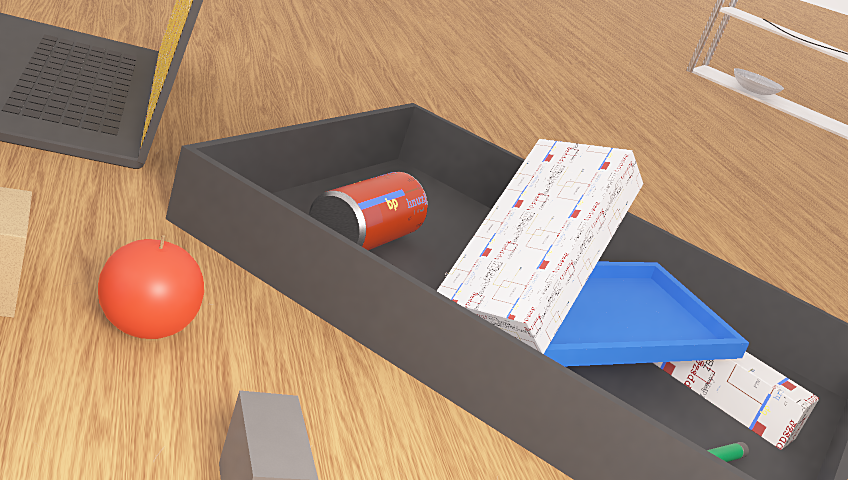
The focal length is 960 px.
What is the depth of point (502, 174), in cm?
113.7
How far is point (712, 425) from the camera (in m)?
0.86
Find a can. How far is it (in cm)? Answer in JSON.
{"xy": [373, 209], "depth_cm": 89.9}
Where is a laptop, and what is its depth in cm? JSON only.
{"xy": [87, 88], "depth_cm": 106.9}
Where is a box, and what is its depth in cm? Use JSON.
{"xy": [544, 238], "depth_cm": 78.8}
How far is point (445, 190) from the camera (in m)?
1.16
